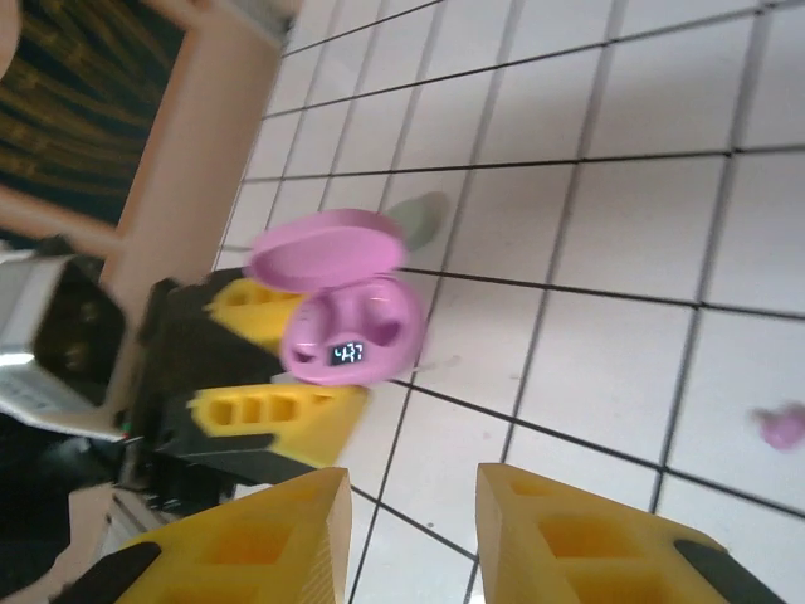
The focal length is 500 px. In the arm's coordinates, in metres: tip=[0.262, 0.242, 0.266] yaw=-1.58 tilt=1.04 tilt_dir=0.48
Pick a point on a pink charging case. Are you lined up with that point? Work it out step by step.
Pink charging case: at (356, 332)
Going straight down, the gripper lands at: (696, 505)
Offset right in the picture ≈ -0.060 m
Offset up in the picture ≈ 0.058 m
Picture right, in the arm's axes = (cos(yaw), sin(yaw)) = (cos(-1.58), sin(-1.58)) = (-0.009, -1.000)
Picture up, in the arm's axes = (-sin(yaw), cos(yaw)) = (1.000, -0.009)
Move = offset right · picture right + offset up · picture up = -0.060 · (-0.009, -1.000) + 0.058 · (1.000, -0.009) = (0.059, 0.059) m
New position = tip + move = (0.262, 0.242) + (0.059, 0.059) = (0.321, 0.301) m
Length of the move = √(0.059² + 0.059²) = 0.083 m
Lined up (within 0.02 m)? 0.083 ≥ 0.02, so no
